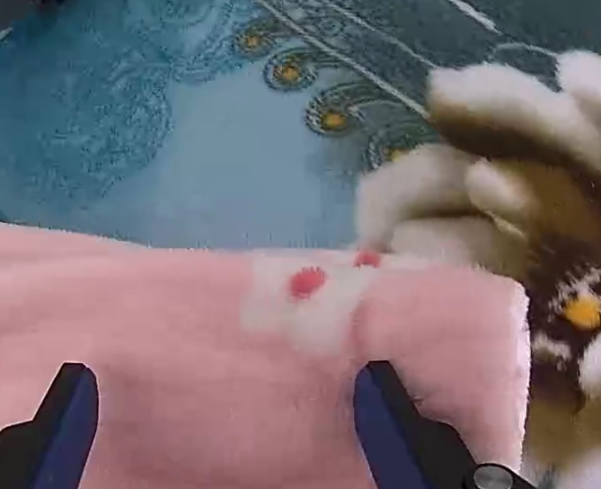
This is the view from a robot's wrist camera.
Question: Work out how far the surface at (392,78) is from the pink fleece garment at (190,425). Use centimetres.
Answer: 13.6 centimetres

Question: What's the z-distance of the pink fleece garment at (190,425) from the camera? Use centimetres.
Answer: 13.2 centimetres

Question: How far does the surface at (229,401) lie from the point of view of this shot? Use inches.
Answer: 5.2 inches

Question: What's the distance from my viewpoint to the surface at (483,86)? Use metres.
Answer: 0.182 metres

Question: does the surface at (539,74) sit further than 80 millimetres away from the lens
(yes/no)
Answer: yes

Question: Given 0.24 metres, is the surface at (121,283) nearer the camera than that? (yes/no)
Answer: yes

